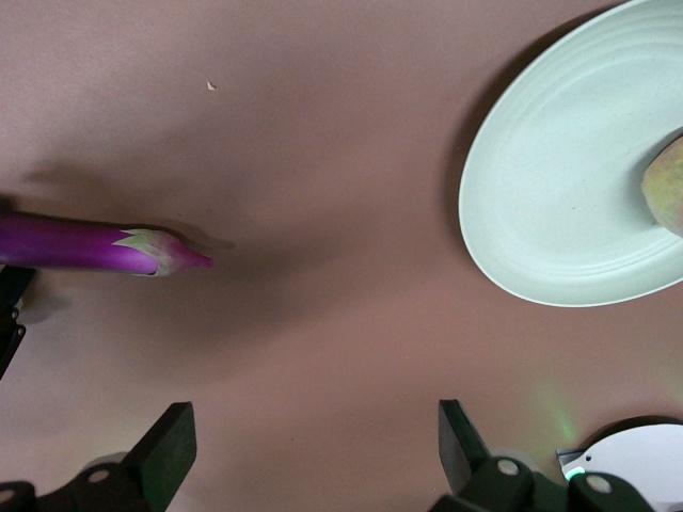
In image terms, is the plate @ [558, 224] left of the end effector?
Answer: No.
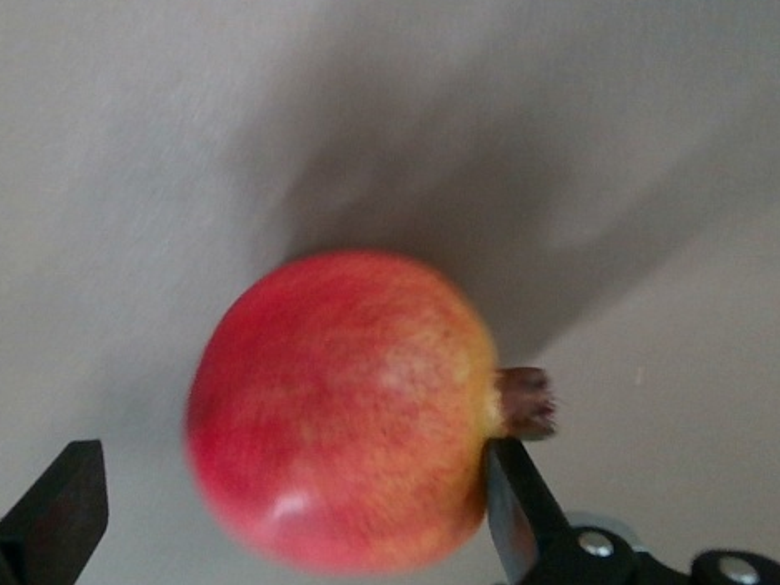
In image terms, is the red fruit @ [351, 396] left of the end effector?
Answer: No.
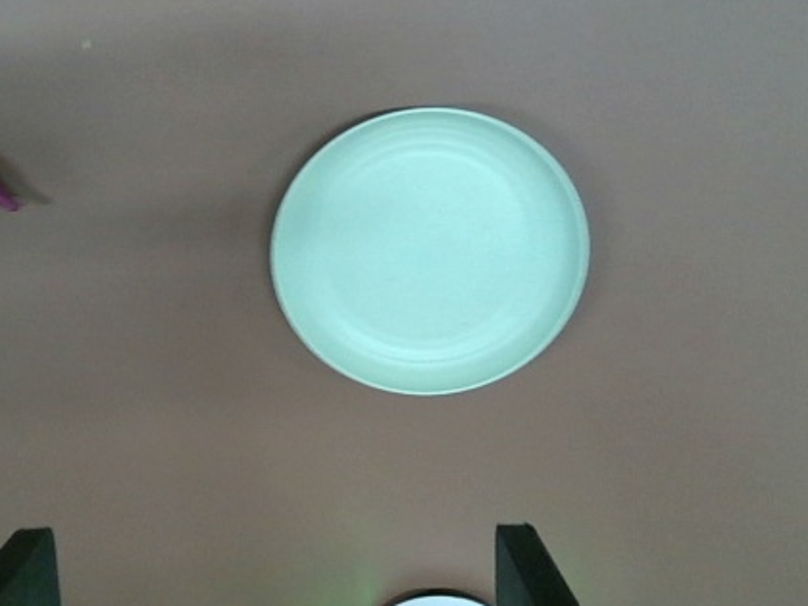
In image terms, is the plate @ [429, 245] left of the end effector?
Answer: No.
